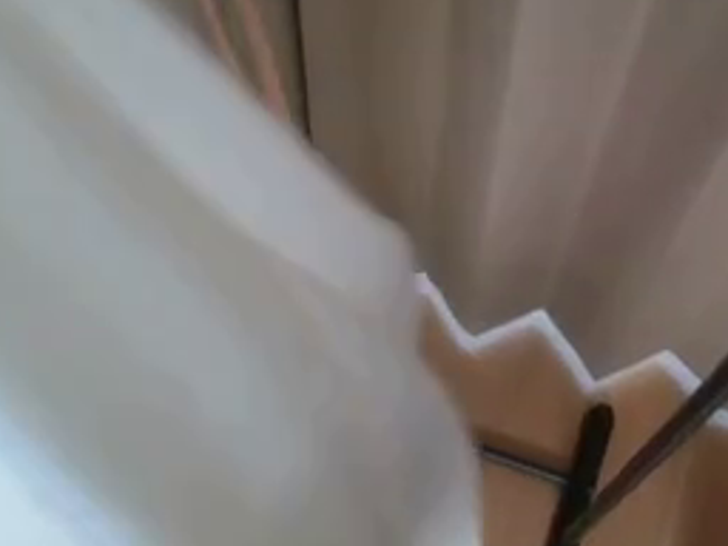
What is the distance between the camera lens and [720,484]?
1.256 m

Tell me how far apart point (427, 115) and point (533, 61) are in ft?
0.674

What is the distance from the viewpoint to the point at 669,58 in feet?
2.561

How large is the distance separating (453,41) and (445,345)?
1.892 feet

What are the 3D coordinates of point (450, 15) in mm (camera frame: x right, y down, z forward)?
(83, -234, 859)

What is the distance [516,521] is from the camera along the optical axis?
1.237 m

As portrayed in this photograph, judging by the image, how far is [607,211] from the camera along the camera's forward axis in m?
1.019

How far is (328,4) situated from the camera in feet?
2.733

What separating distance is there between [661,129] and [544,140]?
0.123 meters

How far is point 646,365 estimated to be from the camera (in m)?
1.327

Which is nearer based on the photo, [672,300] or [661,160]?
[661,160]

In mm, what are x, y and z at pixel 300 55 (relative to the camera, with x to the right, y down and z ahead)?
(-53, -199, 890)

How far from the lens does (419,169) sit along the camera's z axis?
3.586 ft

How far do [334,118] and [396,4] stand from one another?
0.542 ft

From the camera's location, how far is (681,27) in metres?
0.744

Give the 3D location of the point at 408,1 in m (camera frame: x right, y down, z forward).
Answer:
(0.044, -0.241, 0.844)

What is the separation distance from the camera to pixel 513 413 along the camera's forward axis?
4.290 feet

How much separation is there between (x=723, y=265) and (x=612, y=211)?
0.490 ft

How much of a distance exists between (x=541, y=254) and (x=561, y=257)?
0.128ft
